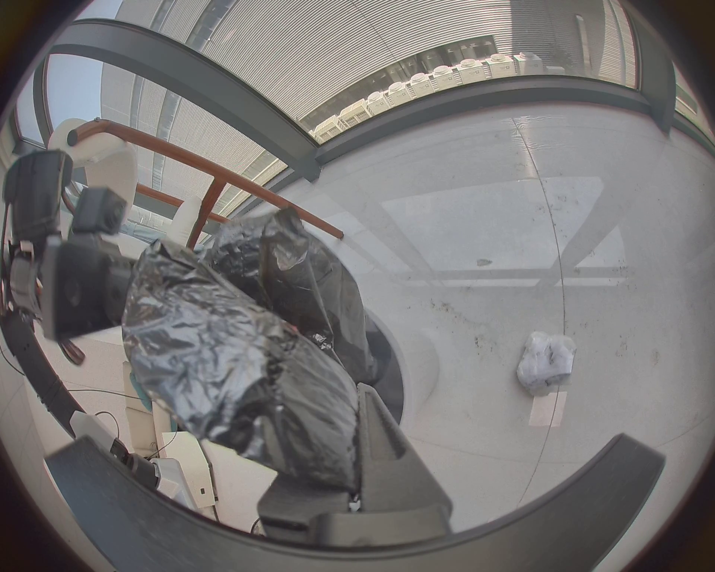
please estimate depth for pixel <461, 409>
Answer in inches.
12.4 in
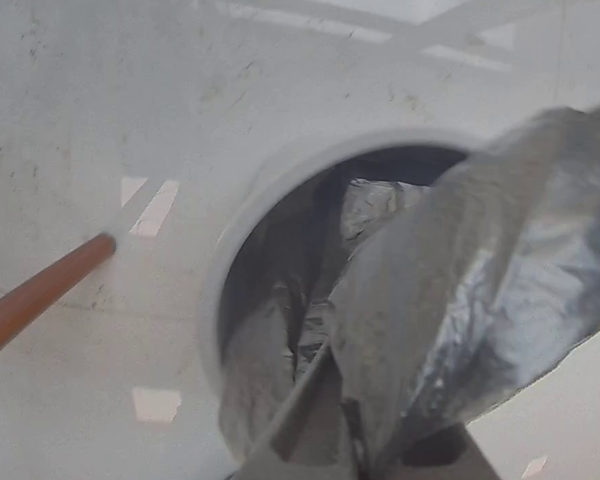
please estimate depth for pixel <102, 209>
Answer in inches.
15.6 in
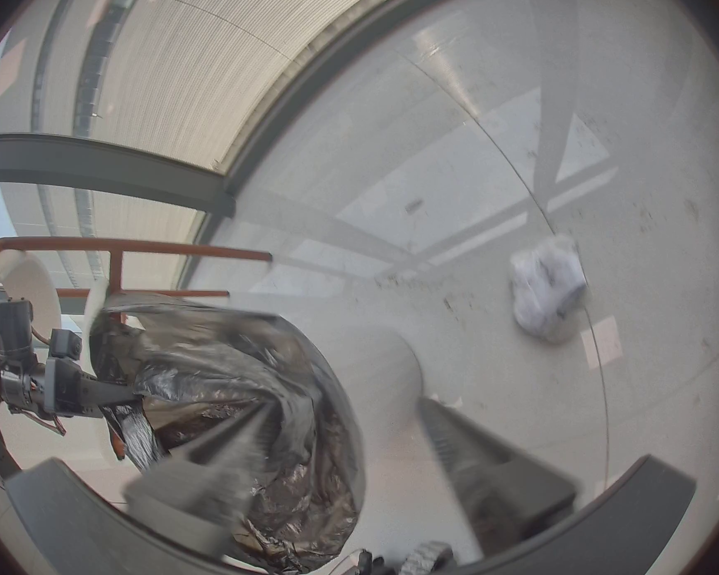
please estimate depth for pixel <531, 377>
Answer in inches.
8.6 in
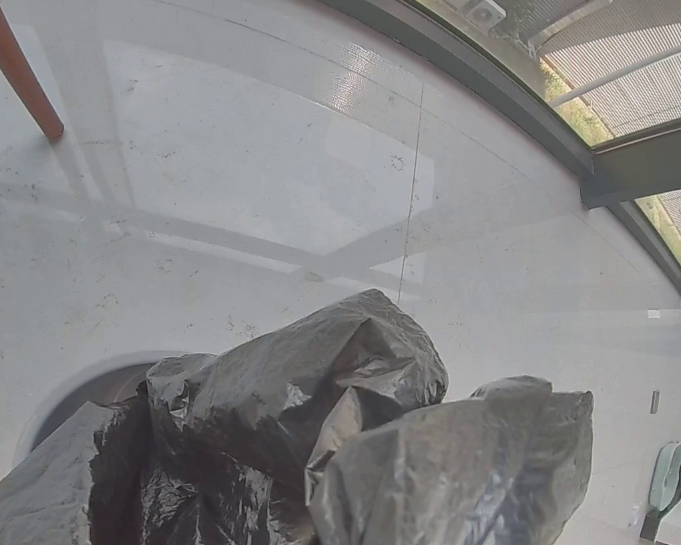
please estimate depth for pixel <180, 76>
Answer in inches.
19.5 in
